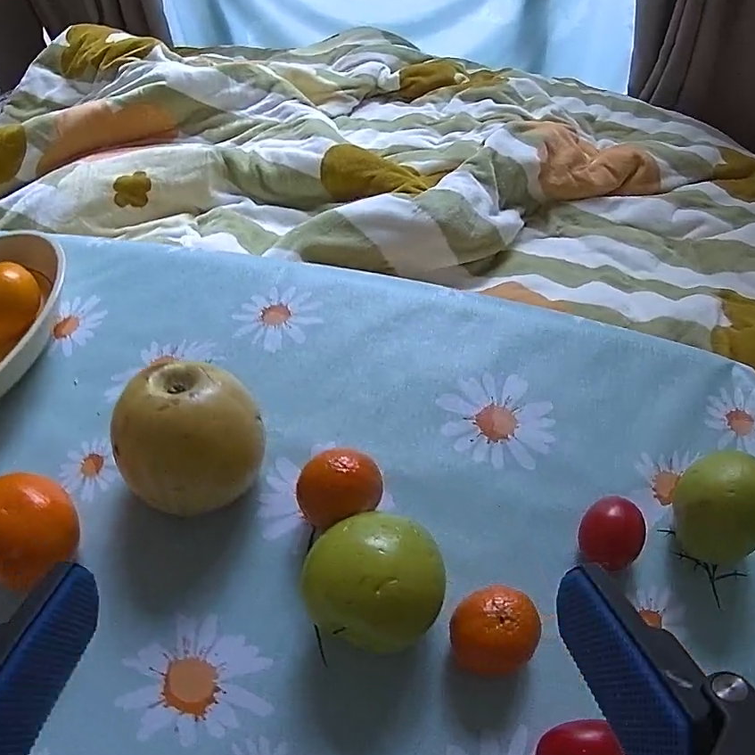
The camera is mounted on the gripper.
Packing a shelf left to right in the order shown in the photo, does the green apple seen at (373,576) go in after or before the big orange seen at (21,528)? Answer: After.
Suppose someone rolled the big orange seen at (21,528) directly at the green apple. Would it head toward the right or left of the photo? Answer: Right.
